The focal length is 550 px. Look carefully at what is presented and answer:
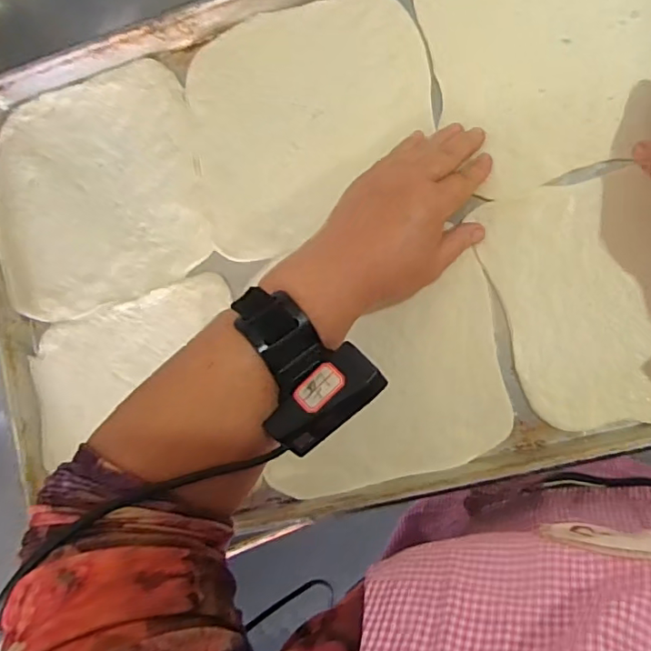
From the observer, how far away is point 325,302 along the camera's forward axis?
335 mm

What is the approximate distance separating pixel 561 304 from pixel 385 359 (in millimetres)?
135

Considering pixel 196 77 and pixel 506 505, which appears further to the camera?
pixel 196 77

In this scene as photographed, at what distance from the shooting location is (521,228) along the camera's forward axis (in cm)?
37.8

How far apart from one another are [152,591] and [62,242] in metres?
0.338

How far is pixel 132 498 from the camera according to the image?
0.996 ft

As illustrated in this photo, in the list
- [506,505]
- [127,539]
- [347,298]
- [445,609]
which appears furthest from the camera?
[506,505]

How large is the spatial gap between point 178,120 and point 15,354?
9.22 inches

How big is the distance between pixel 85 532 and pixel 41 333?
27.0 cm

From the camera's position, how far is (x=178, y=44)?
487 mm

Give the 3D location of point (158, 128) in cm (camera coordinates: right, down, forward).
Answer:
(-13.0, -16.2, 49.0)

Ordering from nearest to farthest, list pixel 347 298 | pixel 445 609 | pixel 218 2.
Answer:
pixel 445 609, pixel 347 298, pixel 218 2

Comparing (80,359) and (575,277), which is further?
(80,359)

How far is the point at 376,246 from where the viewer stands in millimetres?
341

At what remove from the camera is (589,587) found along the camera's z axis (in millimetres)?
226

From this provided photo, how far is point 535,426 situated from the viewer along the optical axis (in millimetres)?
373

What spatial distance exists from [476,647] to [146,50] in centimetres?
49.8

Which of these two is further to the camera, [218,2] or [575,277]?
[218,2]

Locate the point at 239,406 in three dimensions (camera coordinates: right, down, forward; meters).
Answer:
(-0.045, 0.048, 0.327)

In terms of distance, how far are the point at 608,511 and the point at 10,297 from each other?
1.662 feet

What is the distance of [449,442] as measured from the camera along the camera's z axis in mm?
393

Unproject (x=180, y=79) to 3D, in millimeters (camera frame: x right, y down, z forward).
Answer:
(-112, -201, 483)

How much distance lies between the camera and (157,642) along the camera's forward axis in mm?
250
